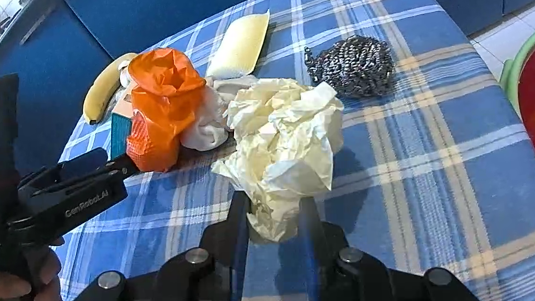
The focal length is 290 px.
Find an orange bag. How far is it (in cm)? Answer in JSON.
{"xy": [162, 106], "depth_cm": 19.6}
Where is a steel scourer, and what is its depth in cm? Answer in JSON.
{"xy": [357, 68], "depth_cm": 17.5}
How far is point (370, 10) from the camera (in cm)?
26.3
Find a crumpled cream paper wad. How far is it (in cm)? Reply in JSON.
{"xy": [285, 139], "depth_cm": 11.7}
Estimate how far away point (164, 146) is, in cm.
19.5
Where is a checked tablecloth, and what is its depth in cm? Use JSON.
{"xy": [442, 153], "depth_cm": 15.0}
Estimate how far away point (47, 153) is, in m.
0.739
